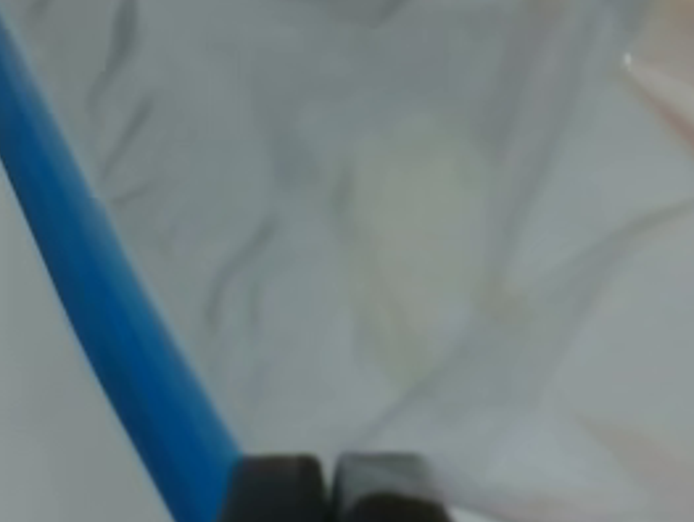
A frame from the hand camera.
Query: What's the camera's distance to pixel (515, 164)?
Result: ~346 mm.
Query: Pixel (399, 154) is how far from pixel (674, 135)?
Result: ~80 mm.
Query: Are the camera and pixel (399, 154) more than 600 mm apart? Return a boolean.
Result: False
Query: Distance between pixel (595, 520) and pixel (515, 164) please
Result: ~78 mm.
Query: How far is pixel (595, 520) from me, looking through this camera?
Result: ~312 mm.
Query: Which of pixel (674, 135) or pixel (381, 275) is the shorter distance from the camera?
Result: Pixel (674, 135).
